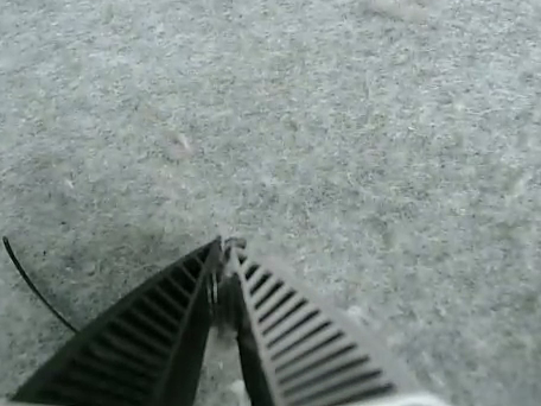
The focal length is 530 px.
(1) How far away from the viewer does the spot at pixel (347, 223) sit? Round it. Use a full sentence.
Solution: The spot at pixel (347, 223) lies at roughly 8 inches from the camera.
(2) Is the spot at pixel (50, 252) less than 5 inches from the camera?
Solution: No
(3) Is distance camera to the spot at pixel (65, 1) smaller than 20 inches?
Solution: Yes
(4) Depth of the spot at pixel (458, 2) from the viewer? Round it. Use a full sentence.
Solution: The spot at pixel (458, 2) is at a depth of 11 inches.
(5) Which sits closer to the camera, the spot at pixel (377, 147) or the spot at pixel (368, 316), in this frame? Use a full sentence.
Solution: In this photo, of the spot at pixel (377, 147) and the spot at pixel (368, 316), the one closer to the camera is the spot at pixel (368, 316).
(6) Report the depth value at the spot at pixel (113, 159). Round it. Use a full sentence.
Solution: The range from the camera to the spot at pixel (113, 159) is 9 inches.
